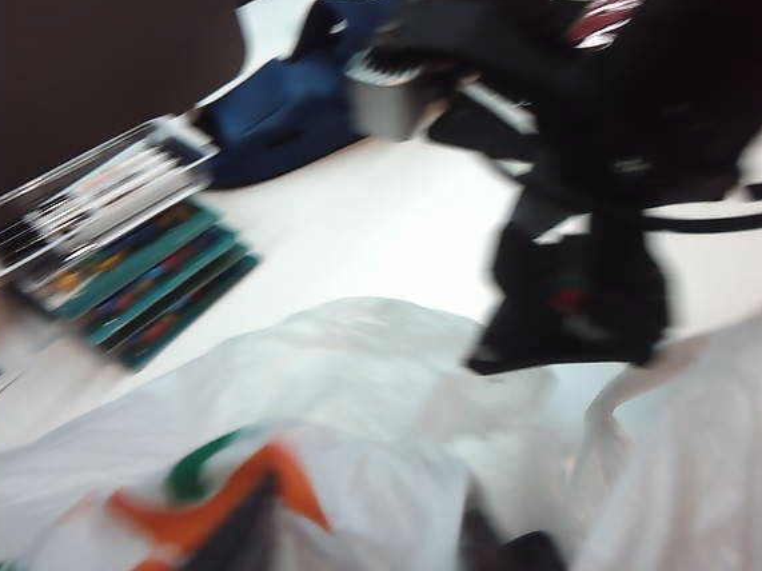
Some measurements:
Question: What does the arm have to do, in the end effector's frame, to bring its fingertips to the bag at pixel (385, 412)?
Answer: left: 16 millimeters; down: 186 millimeters; forward: 212 millimeters

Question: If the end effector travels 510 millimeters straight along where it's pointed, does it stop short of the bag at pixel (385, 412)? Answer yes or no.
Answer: no

